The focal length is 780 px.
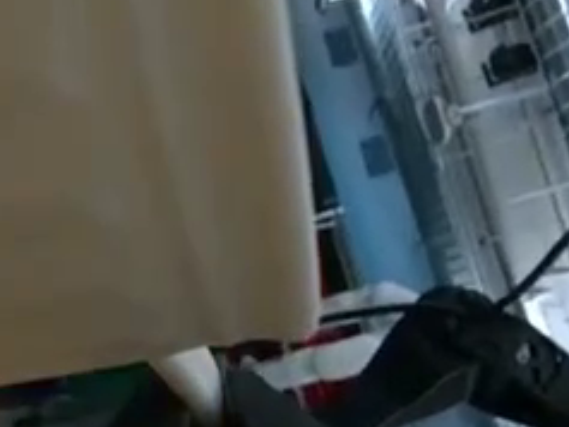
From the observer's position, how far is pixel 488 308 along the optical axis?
0.52 m

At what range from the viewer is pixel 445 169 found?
3.98m

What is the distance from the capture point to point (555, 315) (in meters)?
3.56

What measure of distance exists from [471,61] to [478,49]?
2.78 inches

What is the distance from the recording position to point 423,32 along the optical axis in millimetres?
4120

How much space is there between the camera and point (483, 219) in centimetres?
394.2

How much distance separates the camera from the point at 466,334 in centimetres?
51.2

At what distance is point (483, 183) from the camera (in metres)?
3.75

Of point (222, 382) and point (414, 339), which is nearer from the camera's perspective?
point (222, 382)

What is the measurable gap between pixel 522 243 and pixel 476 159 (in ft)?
1.42

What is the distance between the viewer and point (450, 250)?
4.08 m

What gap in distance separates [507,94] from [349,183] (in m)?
0.94

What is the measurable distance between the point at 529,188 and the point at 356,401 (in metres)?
3.31

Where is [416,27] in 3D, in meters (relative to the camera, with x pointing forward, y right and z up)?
(4.123, 0.624, 0.912)

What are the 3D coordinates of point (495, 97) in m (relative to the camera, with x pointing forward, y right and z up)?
(3.734, 0.908, 0.506)

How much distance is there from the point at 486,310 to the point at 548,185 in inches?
128.16

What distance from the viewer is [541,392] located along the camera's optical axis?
50.5 centimetres

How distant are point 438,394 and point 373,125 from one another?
3.95 m

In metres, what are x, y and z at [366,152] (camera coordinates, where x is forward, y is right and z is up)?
(4.363, 0.412, 0.319)
